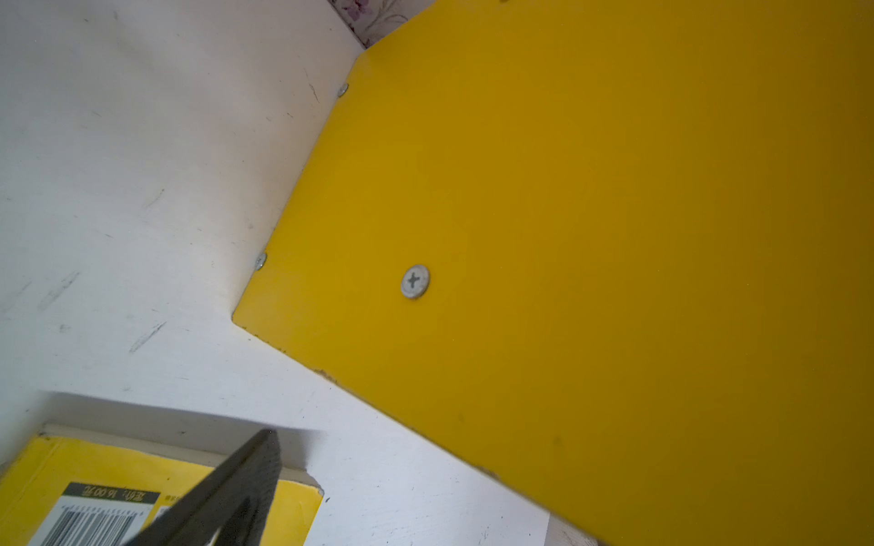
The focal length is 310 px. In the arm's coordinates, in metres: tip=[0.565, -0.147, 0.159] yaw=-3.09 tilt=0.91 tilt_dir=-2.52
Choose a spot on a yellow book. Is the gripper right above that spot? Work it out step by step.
Yellow book: pixel (86, 486)
Spot straight below the gripper: (256, 352)
Gap right in the picture ≈ -0.072 m
Gap up in the picture ≈ -0.036 m
Picture right, in the arm's axes = (cos(yaw), sin(yaw)) = (cos(-3.09), sin(-3.09)) = (-0.999, -0.052)
Picture up, in the arm's axes = (-sin(yaw), cos(yaw)) = (0.052, -0.999)
Move = gap right × picture right + gap up × picture up = -0.072 × (-0.999, -0.052) + (-0.036) × (0.052, -0.999) = (0.070, 0.040) m
New position = tip + move = (0.565, -0.147) + (0.070, 0.040) = (0.635, -0.107) m
Distance to move = √(0.070² + 0.040²) = 0.081 m
Lined up (within 0.02 m)? 0.081 ≥ 0.02, so no
